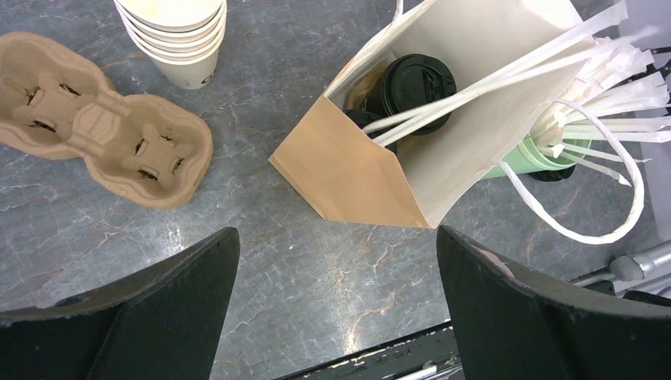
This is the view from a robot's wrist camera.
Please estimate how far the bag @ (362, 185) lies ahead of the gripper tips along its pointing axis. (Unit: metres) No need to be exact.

0.09 metres.

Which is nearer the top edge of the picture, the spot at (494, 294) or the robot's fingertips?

The robot's fingertips.

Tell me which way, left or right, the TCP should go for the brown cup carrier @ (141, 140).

Left.

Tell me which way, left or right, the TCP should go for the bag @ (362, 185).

Right.

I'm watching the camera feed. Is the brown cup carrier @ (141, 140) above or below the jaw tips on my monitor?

Above.

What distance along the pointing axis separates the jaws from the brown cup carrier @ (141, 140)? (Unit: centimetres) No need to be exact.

20 centimetres.

